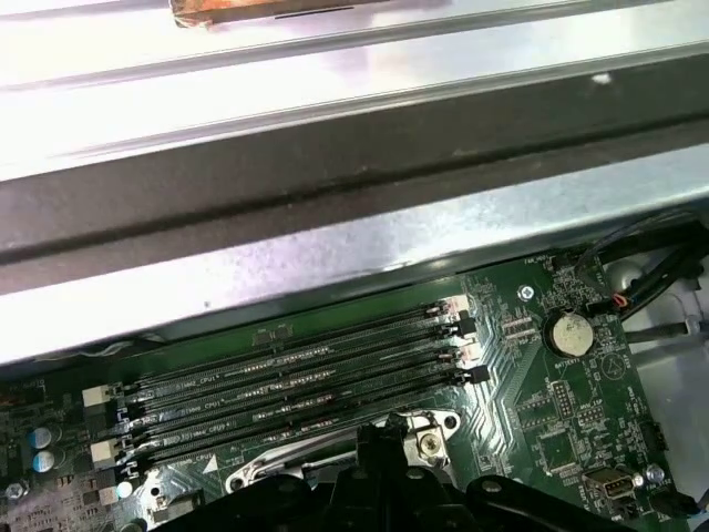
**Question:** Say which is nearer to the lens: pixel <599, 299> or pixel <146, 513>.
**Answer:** Pixel <146, 513>.

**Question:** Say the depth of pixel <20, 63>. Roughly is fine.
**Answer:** About 212 mm.

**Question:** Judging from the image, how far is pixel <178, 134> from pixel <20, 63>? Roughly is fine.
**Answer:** About 84 mm.

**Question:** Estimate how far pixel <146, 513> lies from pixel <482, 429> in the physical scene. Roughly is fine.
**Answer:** About 146 mm.

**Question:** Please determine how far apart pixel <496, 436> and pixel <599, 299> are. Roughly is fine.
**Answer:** About 84 mm.

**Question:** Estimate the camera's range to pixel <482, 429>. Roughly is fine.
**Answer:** About 197 mm.

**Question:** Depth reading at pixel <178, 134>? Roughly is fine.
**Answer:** About 215 mm.

